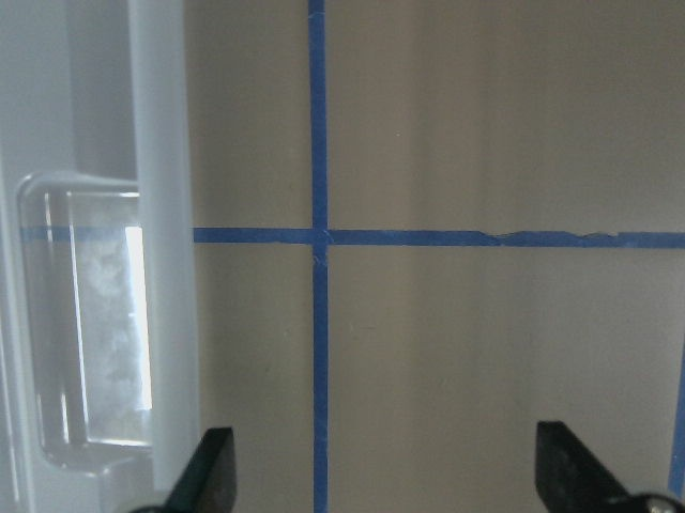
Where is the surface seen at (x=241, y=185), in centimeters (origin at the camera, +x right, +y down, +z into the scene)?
(-6.7, -4.6, 32.1)

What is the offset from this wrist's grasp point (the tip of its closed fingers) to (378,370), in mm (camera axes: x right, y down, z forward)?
(11, 19, 174)

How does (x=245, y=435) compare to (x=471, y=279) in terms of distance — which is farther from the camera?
(x=245, y=435)

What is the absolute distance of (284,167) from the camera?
1.043 feet

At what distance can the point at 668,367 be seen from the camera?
0.321 metres

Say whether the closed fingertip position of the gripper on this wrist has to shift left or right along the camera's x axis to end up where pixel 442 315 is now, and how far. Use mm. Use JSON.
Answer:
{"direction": "right", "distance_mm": 52}

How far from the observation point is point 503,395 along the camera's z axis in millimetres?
331

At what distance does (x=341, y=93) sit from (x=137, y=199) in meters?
0.150

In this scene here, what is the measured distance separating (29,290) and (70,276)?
3.2 centimetres

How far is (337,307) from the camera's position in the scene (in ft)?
1.080

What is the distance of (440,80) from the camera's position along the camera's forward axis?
0.999ft

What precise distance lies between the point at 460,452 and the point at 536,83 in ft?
0.802

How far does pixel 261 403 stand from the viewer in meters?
0.342

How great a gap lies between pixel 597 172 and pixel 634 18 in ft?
0.301

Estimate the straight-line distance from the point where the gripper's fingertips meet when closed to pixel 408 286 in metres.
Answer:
0.171

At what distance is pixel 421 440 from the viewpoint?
339 mm

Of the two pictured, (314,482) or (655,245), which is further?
(314,482)

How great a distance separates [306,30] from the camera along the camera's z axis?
1.001 ft

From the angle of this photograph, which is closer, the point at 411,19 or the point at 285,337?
the point at 411,19

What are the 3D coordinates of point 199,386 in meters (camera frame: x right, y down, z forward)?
(-0.100, 0.090, 0.343)

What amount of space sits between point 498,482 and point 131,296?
28.0 cm

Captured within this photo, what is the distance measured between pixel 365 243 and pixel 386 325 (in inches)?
2.23

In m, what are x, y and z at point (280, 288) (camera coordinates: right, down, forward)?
(-0.042, 0.021, 0.330)

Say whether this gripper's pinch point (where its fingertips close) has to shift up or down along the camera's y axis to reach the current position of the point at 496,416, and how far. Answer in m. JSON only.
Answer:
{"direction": "down", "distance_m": 0.050}

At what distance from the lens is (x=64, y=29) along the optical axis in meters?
0.314
